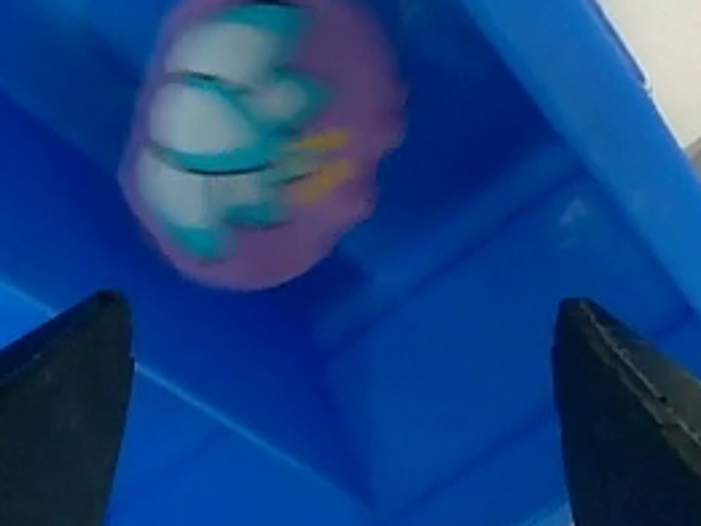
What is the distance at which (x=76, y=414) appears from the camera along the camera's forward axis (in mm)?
126

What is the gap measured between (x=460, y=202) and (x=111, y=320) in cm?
12.9

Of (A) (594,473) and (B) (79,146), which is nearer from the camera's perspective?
(A) (594,473)

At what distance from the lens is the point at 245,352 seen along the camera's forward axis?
0.223 m

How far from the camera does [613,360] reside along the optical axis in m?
0.114

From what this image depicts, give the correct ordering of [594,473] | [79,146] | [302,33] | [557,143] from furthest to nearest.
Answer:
[557,143], [79,146], [302,33], [594,473]

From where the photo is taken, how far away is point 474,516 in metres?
0.215

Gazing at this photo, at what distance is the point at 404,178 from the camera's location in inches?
9.71

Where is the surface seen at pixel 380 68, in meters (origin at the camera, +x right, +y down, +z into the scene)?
(0.005, -0.034, 0.184)

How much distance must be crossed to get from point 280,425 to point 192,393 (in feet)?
0.098

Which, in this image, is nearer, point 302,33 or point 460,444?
point 302,33

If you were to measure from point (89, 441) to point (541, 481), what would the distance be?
107mm

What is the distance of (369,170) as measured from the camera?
0.614 feet

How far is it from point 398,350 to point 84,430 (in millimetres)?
126

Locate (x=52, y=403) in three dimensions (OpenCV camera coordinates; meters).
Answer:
(-0.032, 0.015, 0.116)

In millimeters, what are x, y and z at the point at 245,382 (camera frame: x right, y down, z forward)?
(-21, 23, 213)

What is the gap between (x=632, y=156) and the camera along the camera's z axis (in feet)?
0.494

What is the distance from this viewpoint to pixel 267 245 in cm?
18.2

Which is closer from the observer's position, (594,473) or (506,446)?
(594,473)

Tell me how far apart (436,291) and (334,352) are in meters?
0.030

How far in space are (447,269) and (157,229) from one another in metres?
0.095

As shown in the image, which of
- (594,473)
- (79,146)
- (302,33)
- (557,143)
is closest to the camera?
(594,473)

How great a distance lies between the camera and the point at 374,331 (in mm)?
256
